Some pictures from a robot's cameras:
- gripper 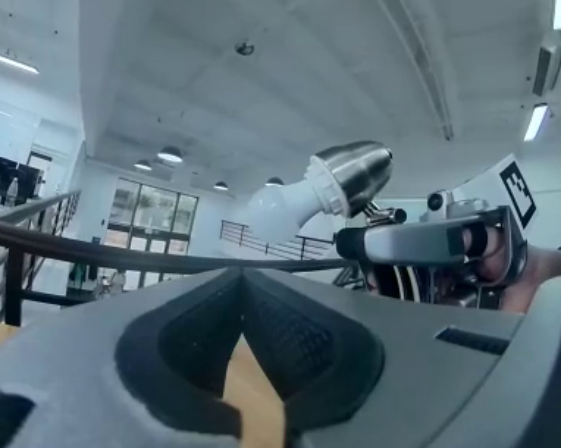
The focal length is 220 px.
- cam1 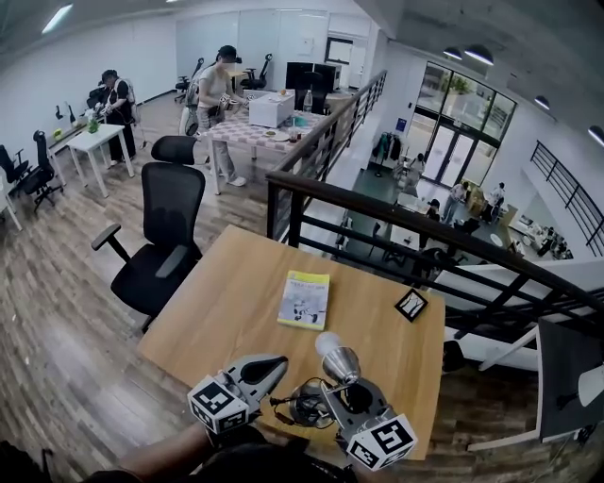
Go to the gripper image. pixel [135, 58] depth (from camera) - 9 ft
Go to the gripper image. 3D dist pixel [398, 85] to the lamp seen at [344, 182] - 14 ft
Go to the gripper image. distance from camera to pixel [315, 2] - 6 ft
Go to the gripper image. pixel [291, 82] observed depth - 11 ft
